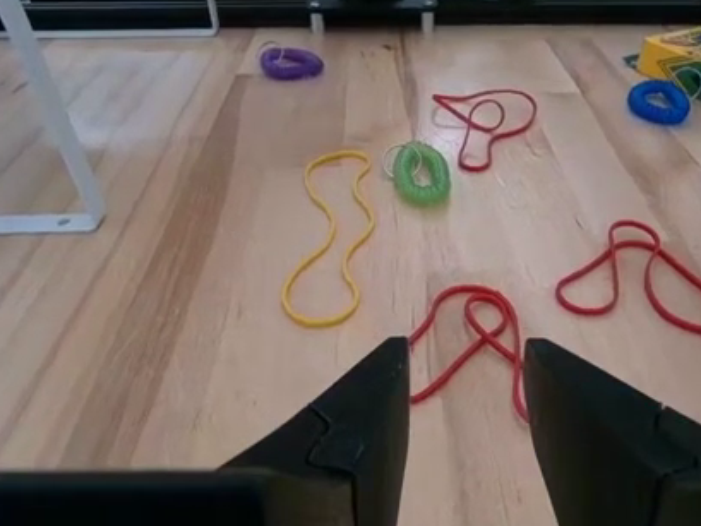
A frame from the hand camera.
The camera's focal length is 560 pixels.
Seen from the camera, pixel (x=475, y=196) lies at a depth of 0.32 meters.
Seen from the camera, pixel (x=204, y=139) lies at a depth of 0.39 meters.
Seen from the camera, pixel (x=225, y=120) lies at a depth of 0.41 meters.
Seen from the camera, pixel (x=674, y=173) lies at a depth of 0.33 meters.
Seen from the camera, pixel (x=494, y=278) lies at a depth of 0.26 meters.
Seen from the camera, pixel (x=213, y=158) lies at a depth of 0.37 meters.
